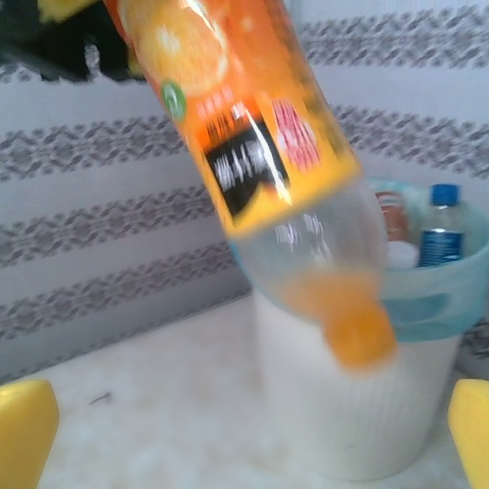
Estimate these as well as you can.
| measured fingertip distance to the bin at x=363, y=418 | 372 millimetres |
